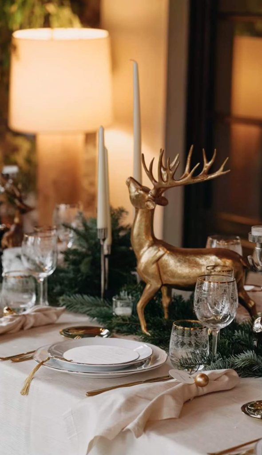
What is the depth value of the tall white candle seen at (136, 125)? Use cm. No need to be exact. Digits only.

240

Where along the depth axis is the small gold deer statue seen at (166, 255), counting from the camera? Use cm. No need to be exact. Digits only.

223

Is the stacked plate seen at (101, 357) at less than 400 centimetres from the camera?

yes

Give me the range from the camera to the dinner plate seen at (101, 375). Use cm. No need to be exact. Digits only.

198

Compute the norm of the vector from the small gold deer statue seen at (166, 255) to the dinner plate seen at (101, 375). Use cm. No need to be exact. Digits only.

36

